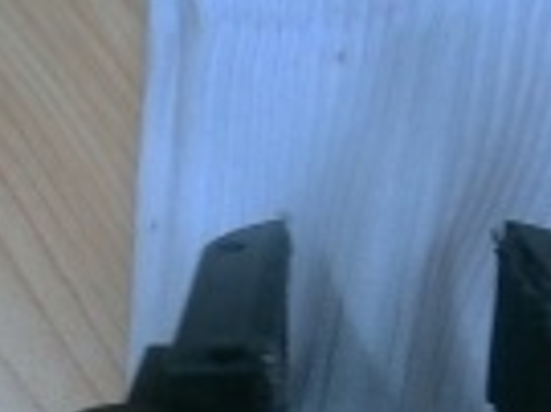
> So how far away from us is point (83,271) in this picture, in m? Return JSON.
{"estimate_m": 0.135}
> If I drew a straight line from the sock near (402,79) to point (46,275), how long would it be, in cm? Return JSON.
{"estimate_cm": 6.0}
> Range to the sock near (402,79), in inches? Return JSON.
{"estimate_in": 4.7}
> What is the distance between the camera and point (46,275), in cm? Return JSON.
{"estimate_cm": 13.5}
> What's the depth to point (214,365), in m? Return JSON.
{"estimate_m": 0.075}
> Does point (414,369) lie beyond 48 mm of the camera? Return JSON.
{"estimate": true}
